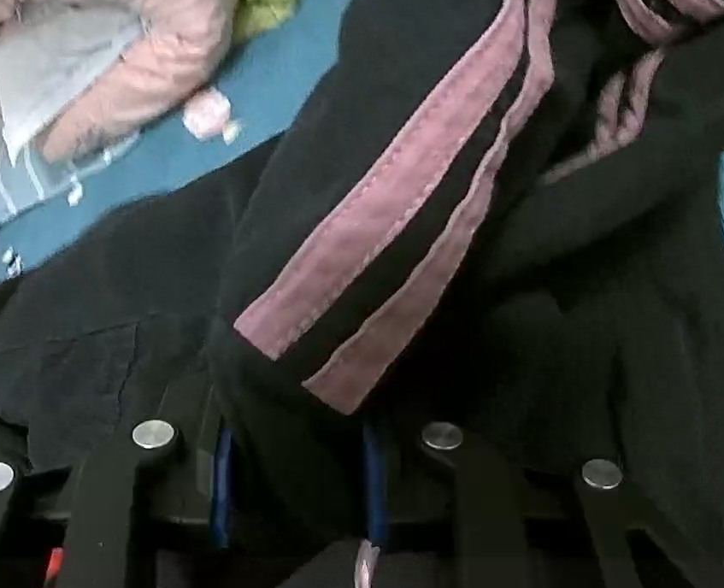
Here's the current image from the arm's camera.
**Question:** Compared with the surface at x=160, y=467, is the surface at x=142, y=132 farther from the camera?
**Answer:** Yes.

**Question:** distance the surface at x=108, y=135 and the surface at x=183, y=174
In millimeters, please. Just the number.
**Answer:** 146

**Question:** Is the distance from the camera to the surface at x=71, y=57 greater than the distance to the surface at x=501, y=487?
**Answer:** Yes.

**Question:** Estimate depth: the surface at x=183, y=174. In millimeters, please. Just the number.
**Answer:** 622

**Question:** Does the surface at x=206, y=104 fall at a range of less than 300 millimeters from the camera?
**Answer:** No.

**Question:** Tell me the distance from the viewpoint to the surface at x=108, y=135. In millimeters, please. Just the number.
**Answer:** 647

